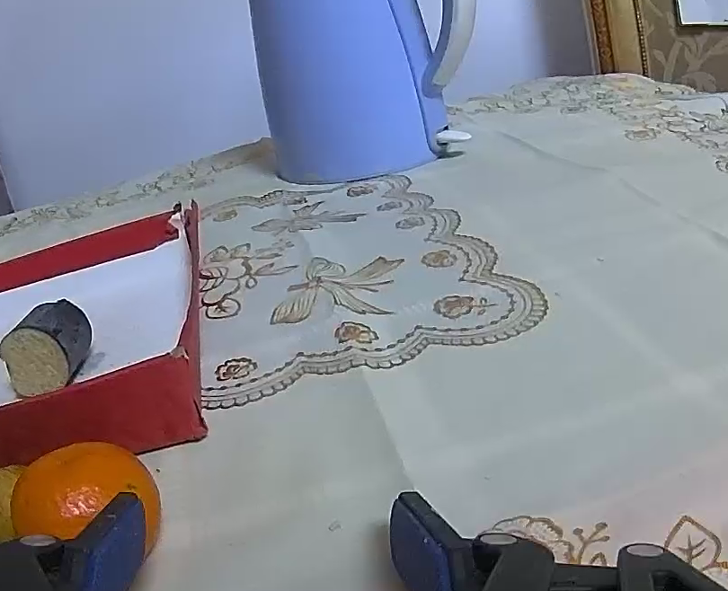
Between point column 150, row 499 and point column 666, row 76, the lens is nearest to point column 150, row 499.
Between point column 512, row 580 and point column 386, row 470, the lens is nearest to point column 512, row 580.
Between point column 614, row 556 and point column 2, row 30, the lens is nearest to point column 614, row 556.
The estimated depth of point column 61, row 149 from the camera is 126.6 centimetres.
